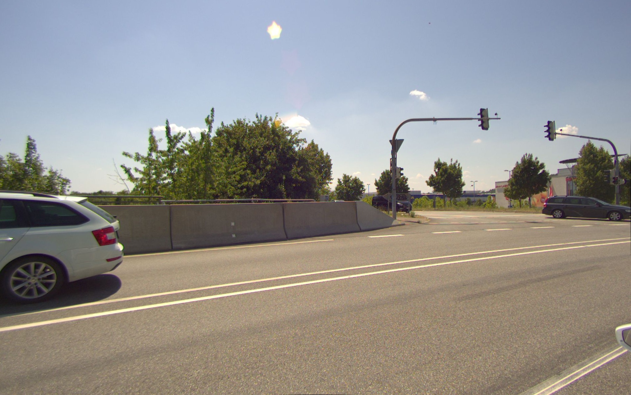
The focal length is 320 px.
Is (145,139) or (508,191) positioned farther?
(508,191)

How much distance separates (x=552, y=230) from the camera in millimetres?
12430

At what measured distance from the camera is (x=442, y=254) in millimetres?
7655

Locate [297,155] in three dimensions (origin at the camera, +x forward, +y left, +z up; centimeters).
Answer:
(1980, 125, 262)

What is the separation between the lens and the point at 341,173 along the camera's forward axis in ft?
250

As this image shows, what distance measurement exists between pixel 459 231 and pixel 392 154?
7651 millimetres

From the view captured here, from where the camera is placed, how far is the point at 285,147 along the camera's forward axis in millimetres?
19907

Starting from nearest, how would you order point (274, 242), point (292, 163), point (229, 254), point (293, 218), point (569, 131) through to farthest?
point (229, 254) < point (274, 242) < point (293, 218) < point (292, 163) < point (569, 131)

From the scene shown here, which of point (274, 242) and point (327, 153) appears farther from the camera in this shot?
point (327, 153)

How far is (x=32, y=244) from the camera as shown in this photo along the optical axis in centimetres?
435

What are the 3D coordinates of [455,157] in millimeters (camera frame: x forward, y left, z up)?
(54184, -22962, 6826)

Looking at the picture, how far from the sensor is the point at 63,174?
11963 mm

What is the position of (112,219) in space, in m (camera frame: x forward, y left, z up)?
(4.93, 3.13, -0.28)

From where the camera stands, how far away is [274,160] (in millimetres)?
18787

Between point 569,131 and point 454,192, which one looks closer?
point 569,131

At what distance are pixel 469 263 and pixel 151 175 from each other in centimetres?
1381

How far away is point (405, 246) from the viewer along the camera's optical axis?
343 inches

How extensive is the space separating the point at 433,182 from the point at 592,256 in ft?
160

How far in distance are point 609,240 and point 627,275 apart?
5.42m

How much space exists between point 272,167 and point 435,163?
42884mm

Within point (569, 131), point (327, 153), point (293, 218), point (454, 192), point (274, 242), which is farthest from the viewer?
point (454, 192)

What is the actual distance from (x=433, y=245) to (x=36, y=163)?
13599 millimetres

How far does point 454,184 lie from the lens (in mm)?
62007
